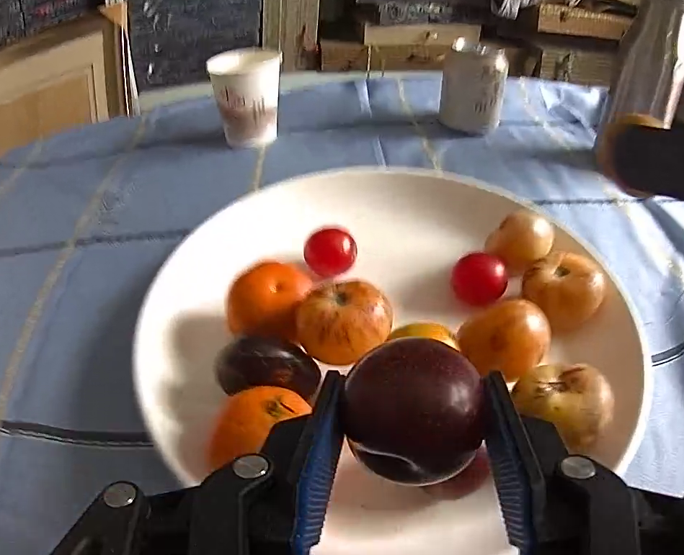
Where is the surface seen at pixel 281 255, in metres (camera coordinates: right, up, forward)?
(-0.038, 0.014, 0.276)

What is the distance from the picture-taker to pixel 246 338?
7.09 inches

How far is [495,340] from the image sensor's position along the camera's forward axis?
0.181 m

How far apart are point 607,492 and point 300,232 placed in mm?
247

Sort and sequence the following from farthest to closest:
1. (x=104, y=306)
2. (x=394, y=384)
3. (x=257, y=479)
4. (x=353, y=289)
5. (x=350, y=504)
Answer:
(x=104, y=306)
(x=353, y=289)
(x=350, y=504)
(x=394, y=384)
(x=257, y=479)

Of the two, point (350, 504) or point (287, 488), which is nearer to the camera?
point (287, 488)

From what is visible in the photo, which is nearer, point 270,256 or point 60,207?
point 270,256

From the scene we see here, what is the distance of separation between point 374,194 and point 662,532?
269 mm

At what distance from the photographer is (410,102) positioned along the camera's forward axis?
1.572ft

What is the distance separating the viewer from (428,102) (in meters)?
0.480

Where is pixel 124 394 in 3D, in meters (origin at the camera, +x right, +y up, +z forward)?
(-0.121, -0.063, 0.217)

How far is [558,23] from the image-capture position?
99.3cm

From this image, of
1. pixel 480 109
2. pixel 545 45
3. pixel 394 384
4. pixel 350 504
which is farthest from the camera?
pixel 545 45

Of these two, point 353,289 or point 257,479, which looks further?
point 353,289

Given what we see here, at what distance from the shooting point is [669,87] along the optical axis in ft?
0.987

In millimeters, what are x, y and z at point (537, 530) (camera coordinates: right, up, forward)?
(31, -43, 60)

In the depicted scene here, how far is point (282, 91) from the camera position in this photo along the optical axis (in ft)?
1.667

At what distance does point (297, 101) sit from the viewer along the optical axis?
48.4cm

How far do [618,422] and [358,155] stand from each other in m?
0.313

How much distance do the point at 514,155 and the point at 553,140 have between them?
7.4 cm

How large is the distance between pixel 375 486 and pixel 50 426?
0.594 feet

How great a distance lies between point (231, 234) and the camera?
0.263 metres

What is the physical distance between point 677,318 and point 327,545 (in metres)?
0.255
